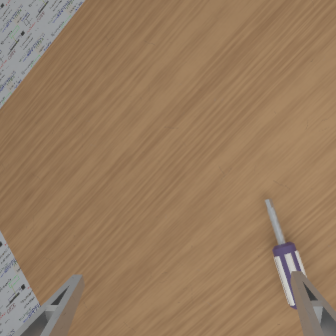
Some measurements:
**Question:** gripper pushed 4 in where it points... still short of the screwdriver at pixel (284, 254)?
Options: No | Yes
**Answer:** Yes

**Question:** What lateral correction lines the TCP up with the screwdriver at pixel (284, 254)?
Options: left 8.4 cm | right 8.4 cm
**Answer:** right 8.4 cm

